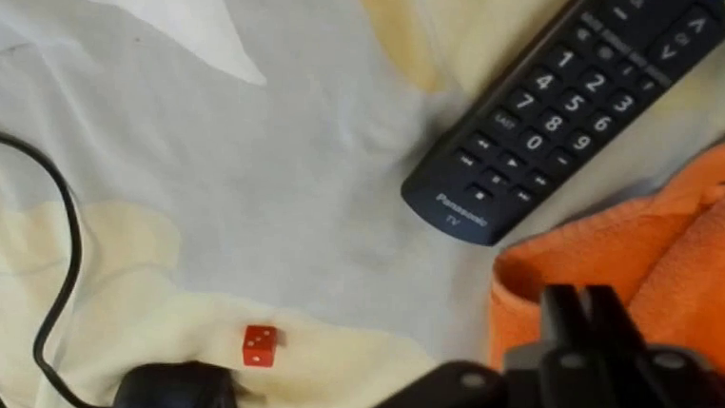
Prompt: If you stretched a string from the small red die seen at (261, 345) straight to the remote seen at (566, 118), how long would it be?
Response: 7.7 inches.

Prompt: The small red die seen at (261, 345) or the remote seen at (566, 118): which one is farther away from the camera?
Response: The small red die.

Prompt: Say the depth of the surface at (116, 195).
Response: 13.6 inches.

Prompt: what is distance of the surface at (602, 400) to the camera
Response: 4.1 inches.

